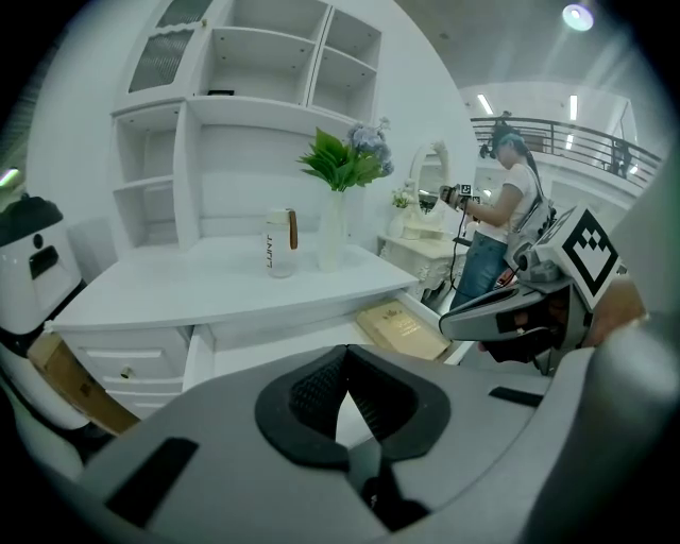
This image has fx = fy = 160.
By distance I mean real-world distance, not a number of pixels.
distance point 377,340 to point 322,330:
0.144m
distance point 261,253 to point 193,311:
0.314m
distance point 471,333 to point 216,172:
0.920m
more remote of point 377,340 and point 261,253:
point 261,253
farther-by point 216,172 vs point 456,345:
0.202m
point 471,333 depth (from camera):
0.124m
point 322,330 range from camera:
0.407m
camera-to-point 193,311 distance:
0.218m
